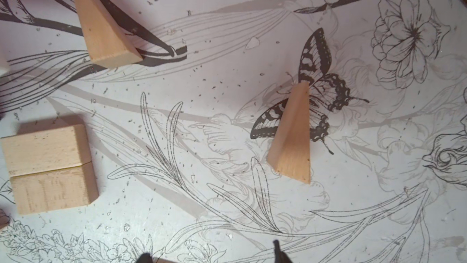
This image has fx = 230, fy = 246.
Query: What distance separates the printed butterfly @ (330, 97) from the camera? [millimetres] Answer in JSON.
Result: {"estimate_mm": 180}
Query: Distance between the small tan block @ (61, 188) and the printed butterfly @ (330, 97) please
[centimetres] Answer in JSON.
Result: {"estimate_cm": 21.9}
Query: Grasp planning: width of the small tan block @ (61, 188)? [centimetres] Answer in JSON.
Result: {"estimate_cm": 2.8}
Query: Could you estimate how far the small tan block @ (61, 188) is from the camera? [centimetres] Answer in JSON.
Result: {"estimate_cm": 17.8}
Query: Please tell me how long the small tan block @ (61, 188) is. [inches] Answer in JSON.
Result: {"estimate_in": 2.5}
